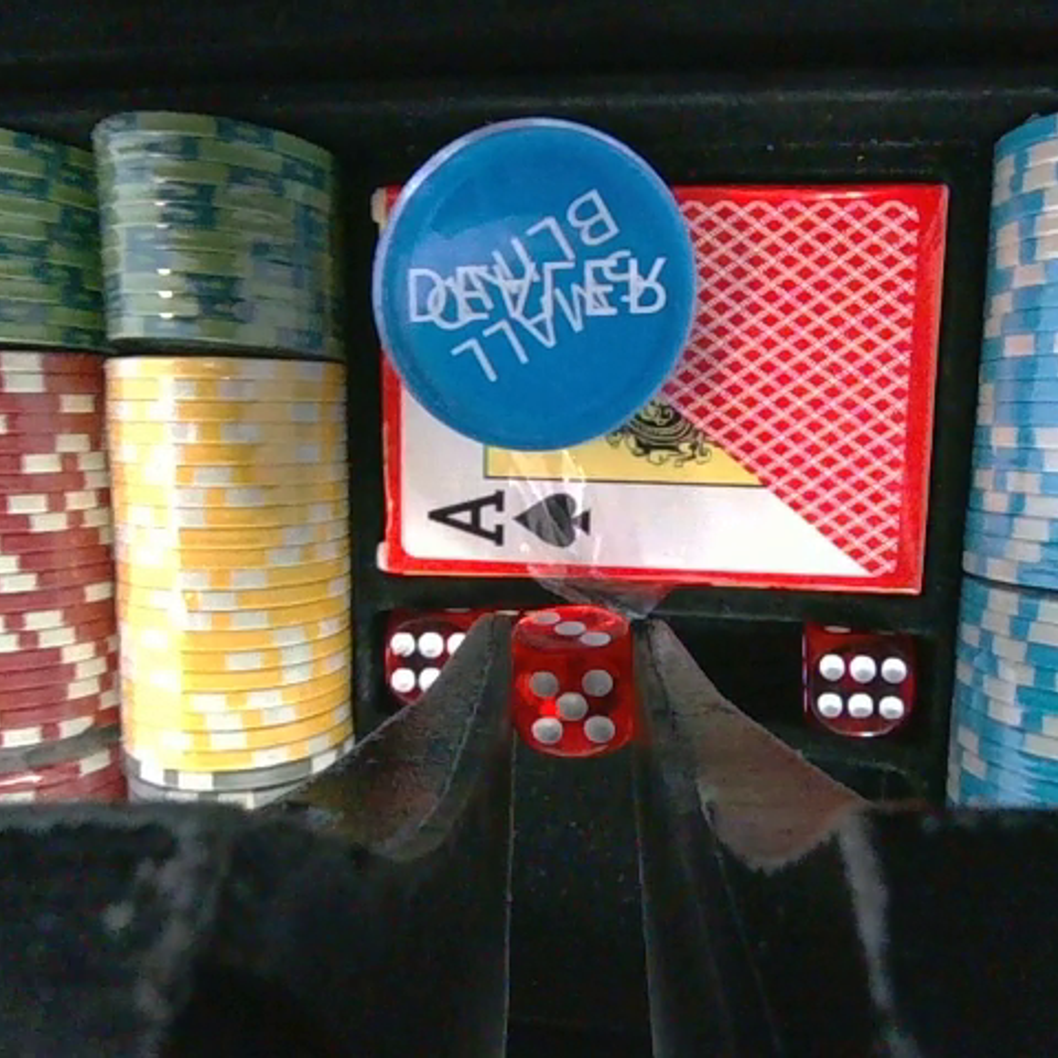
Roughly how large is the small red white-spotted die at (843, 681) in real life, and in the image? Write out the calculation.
Actual size ≈ 1.8 cm
Opposite edges: (803, 681), (913, 681)
Size in pixels = 913 - 803 = 110 px
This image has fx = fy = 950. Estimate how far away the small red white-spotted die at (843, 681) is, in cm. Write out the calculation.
Distance = focal length · actual size / size in pixels = 950 · 1.8 / 110 = 15.5 cm
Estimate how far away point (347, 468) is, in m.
0.167
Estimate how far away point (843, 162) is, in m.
0.148
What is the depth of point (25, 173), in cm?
15.2
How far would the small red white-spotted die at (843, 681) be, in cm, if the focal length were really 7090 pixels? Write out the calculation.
Distance = focal length · actual size / size in pixels = 7090 · 1.8 / 110 = 116.0 cm
